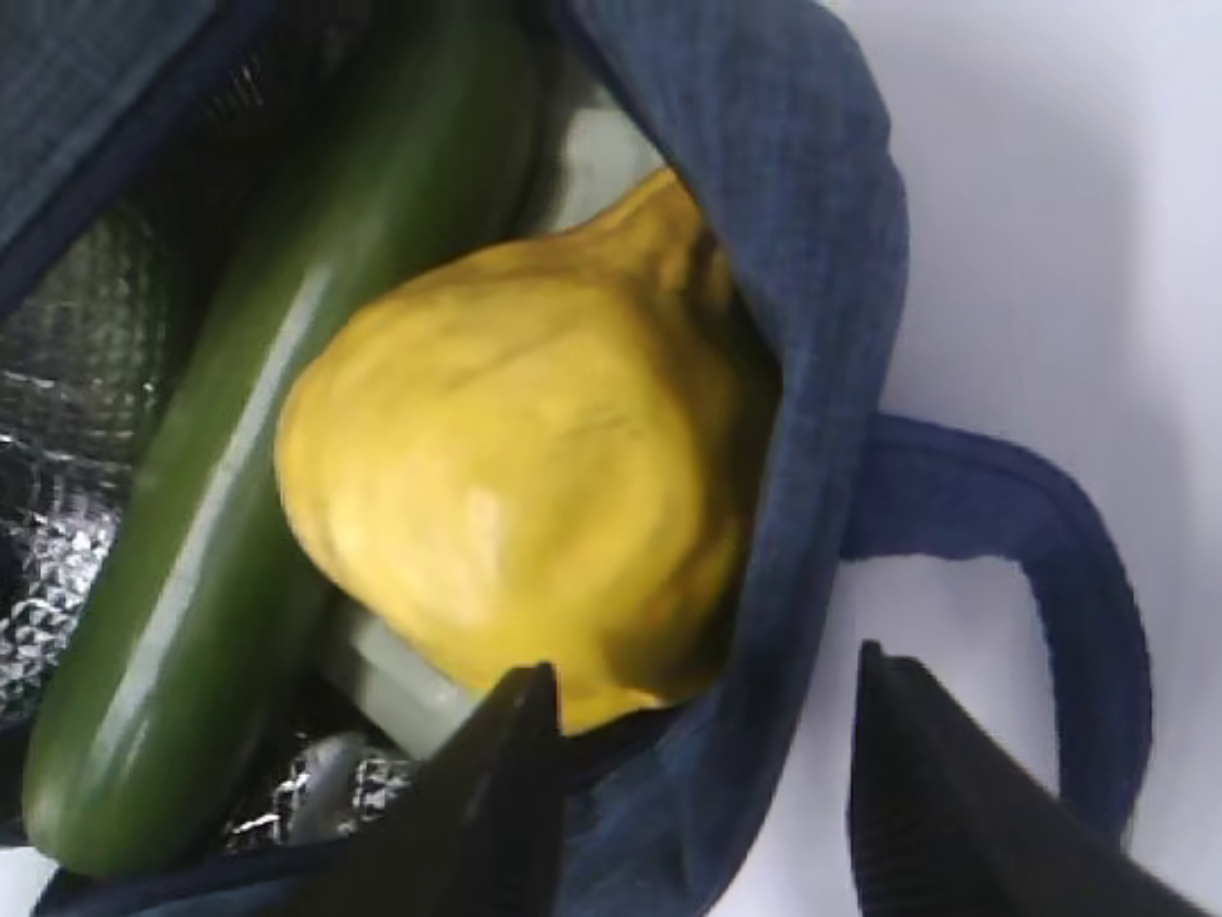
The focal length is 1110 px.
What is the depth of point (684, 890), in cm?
13.6
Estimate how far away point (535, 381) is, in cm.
13.0
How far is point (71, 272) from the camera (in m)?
0.185
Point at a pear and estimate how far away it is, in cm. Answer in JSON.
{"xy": [519, 485], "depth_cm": 12.8}
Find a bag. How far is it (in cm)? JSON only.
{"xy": [813, 340], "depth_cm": 12.1}
